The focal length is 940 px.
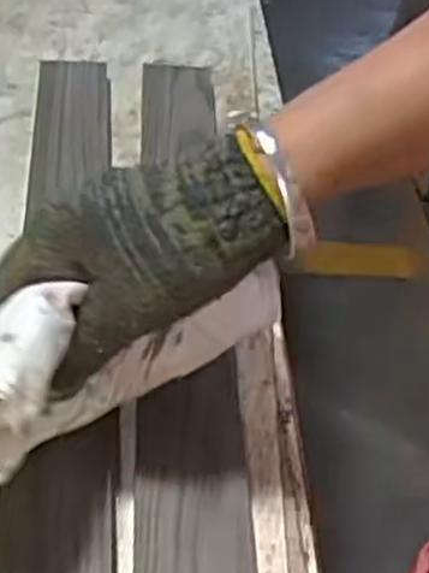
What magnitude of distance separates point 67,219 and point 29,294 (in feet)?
0.109

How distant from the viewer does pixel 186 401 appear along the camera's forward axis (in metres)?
0.446

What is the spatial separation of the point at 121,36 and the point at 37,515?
1.558 feet

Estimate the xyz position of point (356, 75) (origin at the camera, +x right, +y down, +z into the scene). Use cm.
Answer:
(5.6, -8.4, 38.5)

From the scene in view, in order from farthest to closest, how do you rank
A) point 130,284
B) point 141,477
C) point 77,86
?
point 77,86 > point 141,477 > point 130,284

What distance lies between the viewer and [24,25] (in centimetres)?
79.1

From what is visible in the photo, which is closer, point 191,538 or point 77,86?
point 191,538

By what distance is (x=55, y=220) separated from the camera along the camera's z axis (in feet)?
1.218

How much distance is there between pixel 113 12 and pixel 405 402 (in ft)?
3.475

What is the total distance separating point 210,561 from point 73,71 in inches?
16.84

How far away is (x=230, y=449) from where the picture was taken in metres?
0.450

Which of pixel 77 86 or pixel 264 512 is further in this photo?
pixel 77 86

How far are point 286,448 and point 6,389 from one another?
0.656 ft

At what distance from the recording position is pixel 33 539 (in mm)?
391

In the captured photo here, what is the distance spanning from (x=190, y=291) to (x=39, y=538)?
4.95 inches

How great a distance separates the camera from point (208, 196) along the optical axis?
1.193ft

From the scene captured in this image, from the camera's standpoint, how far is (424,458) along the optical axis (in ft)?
5.616

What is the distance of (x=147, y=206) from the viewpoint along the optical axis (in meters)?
0.368

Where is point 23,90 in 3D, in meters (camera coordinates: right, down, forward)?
(-0.143, -0.146, 0.700)

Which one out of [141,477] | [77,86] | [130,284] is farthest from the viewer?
[77,86]

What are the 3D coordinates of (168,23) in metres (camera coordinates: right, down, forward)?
(-0.038, -0.216, 0.784)

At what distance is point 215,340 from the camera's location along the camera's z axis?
1.403 feet
